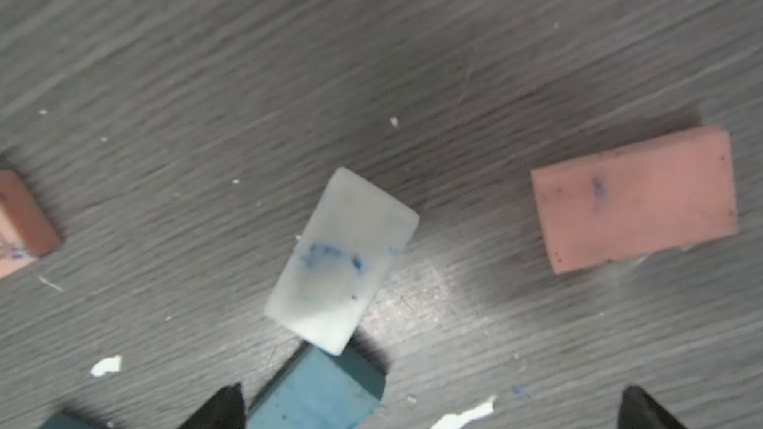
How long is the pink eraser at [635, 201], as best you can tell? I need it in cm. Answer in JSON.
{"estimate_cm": 4.5}
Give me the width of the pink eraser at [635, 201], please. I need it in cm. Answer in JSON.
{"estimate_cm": 2.6}
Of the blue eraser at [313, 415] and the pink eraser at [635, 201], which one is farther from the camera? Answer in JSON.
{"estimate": "blue eraser"}
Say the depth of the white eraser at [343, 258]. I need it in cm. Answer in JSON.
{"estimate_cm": 11.0}
